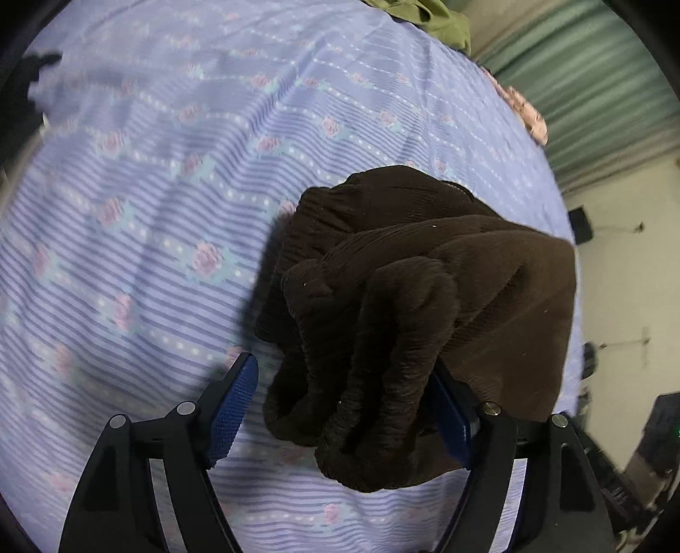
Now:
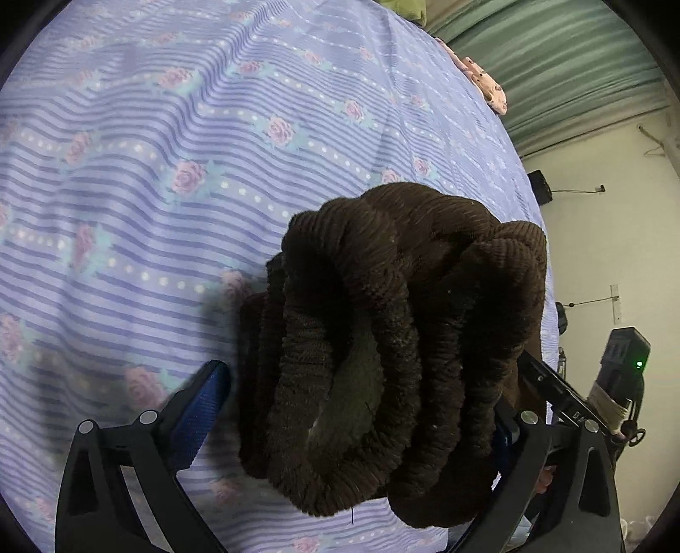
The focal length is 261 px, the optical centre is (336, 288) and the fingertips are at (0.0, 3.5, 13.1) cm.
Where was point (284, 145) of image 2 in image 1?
[333, 136]
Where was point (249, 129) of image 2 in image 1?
[310, 122]
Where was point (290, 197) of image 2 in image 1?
[332, 167]
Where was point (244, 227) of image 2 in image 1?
[300, 178]
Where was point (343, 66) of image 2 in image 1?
[382, 86]
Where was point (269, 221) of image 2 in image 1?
[316, 179]
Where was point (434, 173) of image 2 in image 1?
[451, 173]
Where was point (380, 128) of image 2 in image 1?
[406, 133]
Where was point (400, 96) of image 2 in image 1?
[430, 114]
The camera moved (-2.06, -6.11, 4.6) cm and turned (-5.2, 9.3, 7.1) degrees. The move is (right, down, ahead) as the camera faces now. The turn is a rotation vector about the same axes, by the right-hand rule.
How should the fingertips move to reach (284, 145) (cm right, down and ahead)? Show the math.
In image 1: (333, 136)
Lens distortion: too large to triangulate
Depth by eye ≈ 13.0 cm
Right of the camera ≈ -2.9 cm
Down from the camera ≈ -8.1 cm
From the fingertips = (right, down, depth) − fingertips = (-2.9, -8.1, 13.0) − (0.0, 3.5, 13.1) = (-2.9, -11.6, -0.1) cm
Between the fingers? no
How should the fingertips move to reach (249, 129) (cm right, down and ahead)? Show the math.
In image 1: (310, 122)
Lens distortion: too large to triangulate
Depth by eye ≈ 11.9 cm
Right of the camera ≈ -4.8 cm
Down from the camera ≈ -8.8 cm
From the fingertips = (right, down, depth) − fingertips = (-4.8, -8.8, 11.9) − (0.0, 3.5, 13.1) = (-4.8, -12.3, -1.2) cm
Between the fingers? no
